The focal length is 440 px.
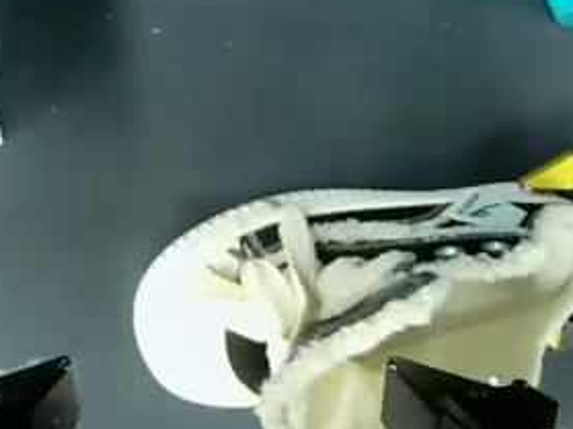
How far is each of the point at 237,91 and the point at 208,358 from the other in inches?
5.28

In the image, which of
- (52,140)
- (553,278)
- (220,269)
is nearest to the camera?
(220,269)

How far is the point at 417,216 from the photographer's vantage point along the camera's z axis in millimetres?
207

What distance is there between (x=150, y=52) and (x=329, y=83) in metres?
0.097

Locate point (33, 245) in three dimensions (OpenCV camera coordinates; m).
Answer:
(-0.139, 0.017, 0.211)

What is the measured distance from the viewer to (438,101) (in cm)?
23.7

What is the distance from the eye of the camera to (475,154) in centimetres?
24.3

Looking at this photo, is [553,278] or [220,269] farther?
[553,278]

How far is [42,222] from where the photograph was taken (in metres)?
0.211

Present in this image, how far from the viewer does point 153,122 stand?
21.5 centimetres

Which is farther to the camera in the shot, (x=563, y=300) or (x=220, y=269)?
(x=563, y=300)

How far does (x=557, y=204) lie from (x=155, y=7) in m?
0.246

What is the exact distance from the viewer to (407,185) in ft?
0.780

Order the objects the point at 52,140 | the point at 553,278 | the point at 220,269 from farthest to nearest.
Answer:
the point at 553,278 → the point at 52,140 → the point at 220,269

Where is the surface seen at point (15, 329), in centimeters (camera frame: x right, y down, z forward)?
(-15.8, 6.9, 21.4)

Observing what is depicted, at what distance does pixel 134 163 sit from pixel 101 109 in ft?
0.113

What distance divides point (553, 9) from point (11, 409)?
1.131 feet

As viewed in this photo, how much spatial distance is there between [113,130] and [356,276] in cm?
14.4

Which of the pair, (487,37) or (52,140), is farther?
(487,37)

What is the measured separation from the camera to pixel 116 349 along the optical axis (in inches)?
8.81

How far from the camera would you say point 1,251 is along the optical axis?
0.208m

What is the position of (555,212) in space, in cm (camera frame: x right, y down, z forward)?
(14.6, -0.1, 20.1)

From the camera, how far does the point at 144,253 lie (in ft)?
0.723
